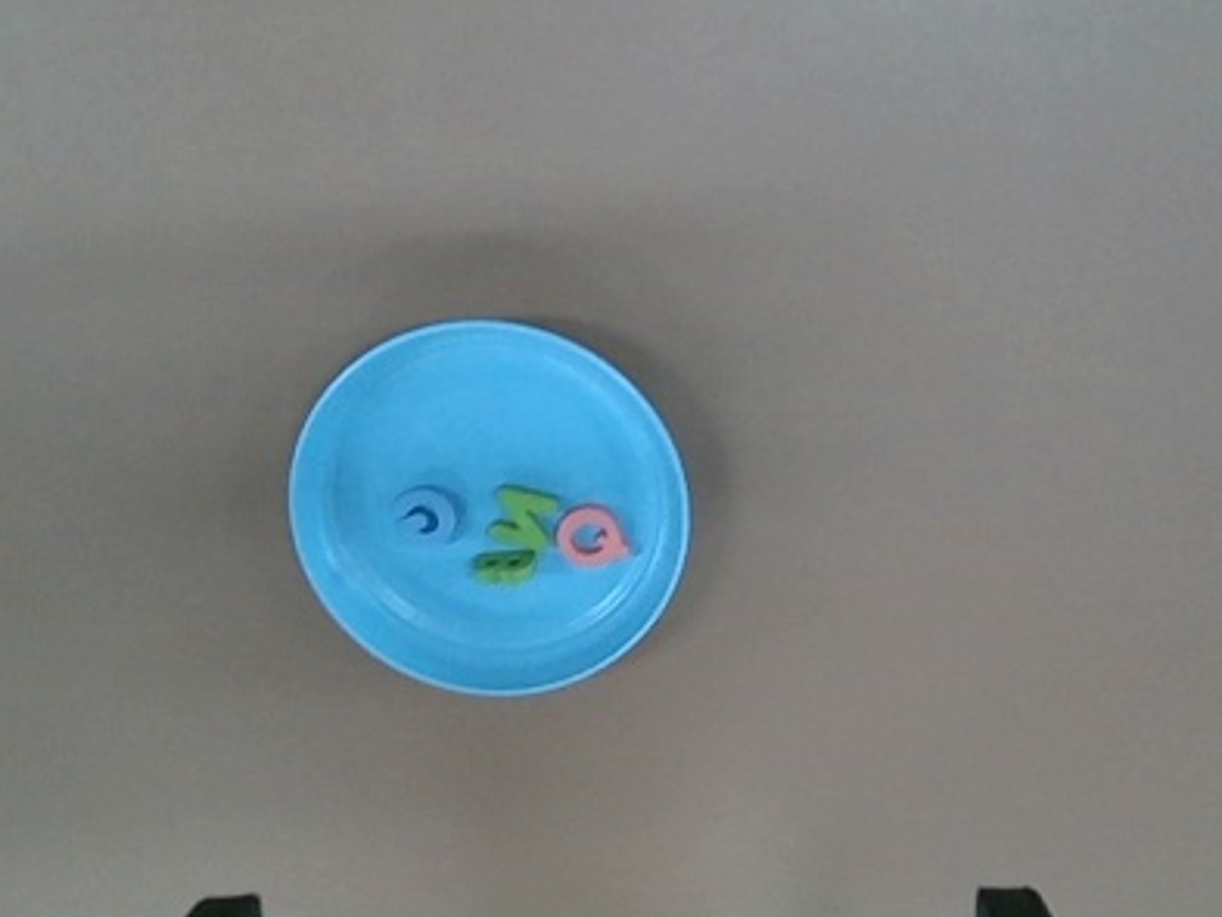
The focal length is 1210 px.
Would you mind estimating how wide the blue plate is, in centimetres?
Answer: 19.7 centimetres
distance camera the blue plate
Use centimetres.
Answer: 61.5 centimetres
